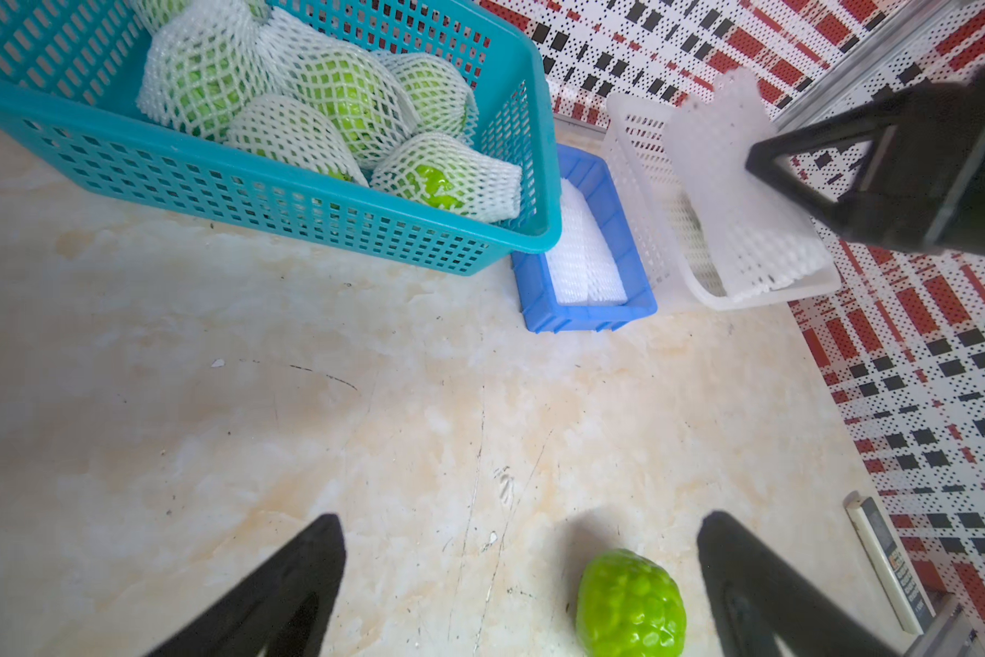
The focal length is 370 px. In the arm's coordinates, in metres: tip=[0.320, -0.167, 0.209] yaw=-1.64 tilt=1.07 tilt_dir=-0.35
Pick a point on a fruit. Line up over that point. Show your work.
Fruit: at (630, 606)
Where the gripper would land: (389, 547)
Error right in the image ≈ 0.149 m
Error up in the image ≈ -0.032 m
Image right, in the arm's axes = (cos(yaw), sin(yaw)) = (cos(-1.64), sin(-1.64)) = (-0.069, -0.998)
Image up, in the arm's axes = (-sin(yaw), cos(yaw)) = (0.998, -0.069)
Move = error right × image right + error up × image up = 0.149 × (-0.069, -0.998) + (-0.032) × (0.998, -0.069) = (-0.042, -0.146) m
New position = tip + move = (0.320, -0.167) + (-0.042, -0.146) = (0.278, -0.313) m
Distance to move = √((-0.042)² + (-0.146)²) = 0.152 m
Lined up before moving (within 0.02 m)? 0.152 ≥ 0.02, so no
